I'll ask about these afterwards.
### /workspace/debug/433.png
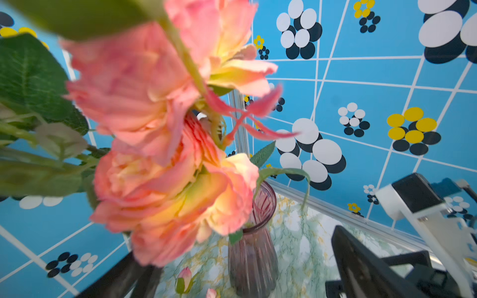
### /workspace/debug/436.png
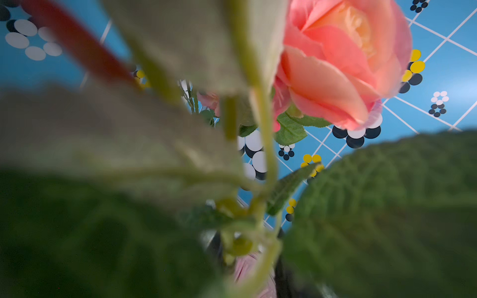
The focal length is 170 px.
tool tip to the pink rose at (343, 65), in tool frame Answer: 39 millimetres right; 83 millimetres up; 10 millimetres forward
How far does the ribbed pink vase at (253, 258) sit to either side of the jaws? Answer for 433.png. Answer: 12 millimetres right
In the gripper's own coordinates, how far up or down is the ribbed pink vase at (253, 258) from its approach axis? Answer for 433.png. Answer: 222 millimetres down
